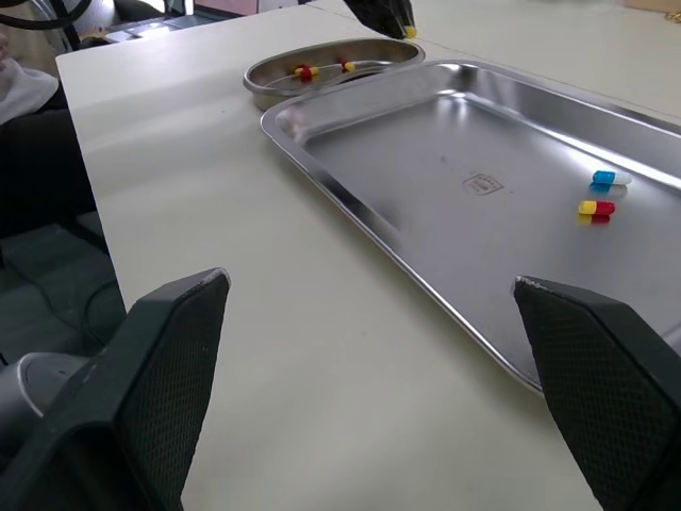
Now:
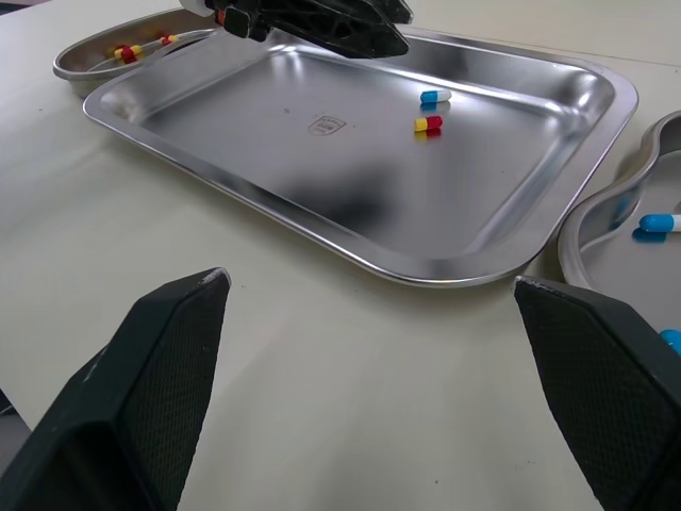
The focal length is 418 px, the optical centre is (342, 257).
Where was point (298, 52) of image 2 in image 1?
[466, 100]
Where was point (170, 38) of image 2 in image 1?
[347, 65]
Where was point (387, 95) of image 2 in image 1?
[555, 165]
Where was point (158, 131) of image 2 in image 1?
[315, 154]
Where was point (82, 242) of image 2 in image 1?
[227, 245]
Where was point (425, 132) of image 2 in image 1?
[590, 217]
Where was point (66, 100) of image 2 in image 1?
[246, 108]
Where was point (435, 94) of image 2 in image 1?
[612, 175]
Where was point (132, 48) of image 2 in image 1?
[311, 69]
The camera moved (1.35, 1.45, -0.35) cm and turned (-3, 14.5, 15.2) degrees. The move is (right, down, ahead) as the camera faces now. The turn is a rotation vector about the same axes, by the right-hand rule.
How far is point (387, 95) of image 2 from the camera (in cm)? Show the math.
Match in image 1: (555, 165)
Lens distortion: small
Without the rotation = (555, 165) rotated by (3, -14.5, -15.2) degrees = (407, 114)
Disparity in x = 407 - 387 = 20 px
Pixels from centre = 407 - 342 = 65 px
Depth = (focal length · move right - pixels from centre · move ahead) / disparity = (418 · 1.35 - 65 · (-0.35)) / 20 = (564.3 - (-22.75)) / 20 = 587.05 / 20 = 29.4 cm
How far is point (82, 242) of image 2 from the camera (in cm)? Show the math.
Match in image 1: (227, 245)
Lens distortion: small
Without the rotation = (227, 245) rotated by (3, -14.5, -15.2) degrees = (101, 270)
Disparity in y = 270 - 242 = 28 px
Pixels from centre = 270 - 257 = 13 px
Depth = (focal length · move down - pixels from centre · move ahead) / disparity = (418 · 1.45 - 13 · (-0.35)) / 28 = (606.1 - (-4.55)) / 28 = 610.65 / 28 = 21.8 cm
